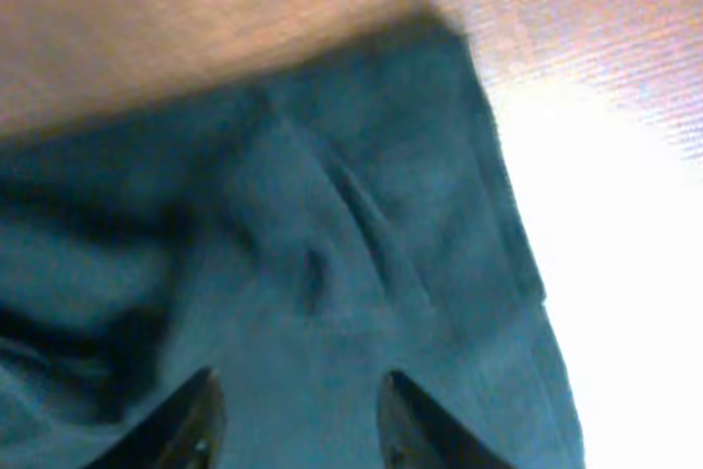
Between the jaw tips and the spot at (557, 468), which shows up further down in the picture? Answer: the spot at (557, 468)
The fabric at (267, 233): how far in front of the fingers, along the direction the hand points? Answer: ~62 mm
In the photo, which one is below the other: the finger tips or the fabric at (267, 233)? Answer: the finger tips
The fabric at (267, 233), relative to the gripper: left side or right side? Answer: left
